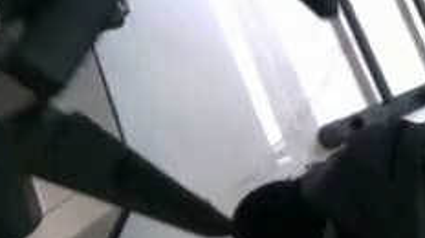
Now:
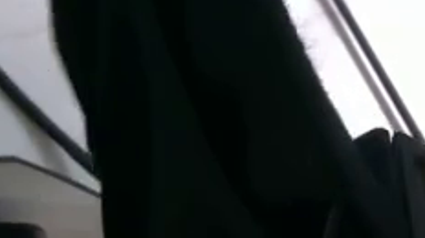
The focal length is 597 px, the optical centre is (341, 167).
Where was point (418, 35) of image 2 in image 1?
out of view
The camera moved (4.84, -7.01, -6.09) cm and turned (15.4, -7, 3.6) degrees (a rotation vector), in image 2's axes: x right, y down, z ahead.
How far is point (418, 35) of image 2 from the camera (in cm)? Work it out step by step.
Same point in image 1: out of view, so can't triangulate
Depth by eye ~ 130.4 cm
